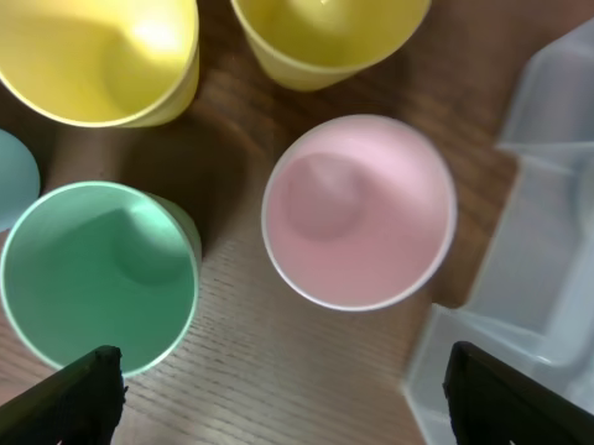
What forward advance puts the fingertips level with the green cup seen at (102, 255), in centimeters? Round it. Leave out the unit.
12
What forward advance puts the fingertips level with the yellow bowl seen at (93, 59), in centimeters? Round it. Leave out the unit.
15
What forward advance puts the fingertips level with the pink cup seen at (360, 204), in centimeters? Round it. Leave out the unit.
15
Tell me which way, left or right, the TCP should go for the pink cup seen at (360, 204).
right
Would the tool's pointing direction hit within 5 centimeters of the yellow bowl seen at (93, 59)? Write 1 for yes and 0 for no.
0
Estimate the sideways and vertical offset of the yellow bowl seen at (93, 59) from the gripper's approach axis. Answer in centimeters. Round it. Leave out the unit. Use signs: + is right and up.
[-9, 6]
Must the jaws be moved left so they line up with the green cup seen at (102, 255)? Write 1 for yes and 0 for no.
1
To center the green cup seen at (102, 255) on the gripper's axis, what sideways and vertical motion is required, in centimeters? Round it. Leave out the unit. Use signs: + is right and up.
[-10, -4]
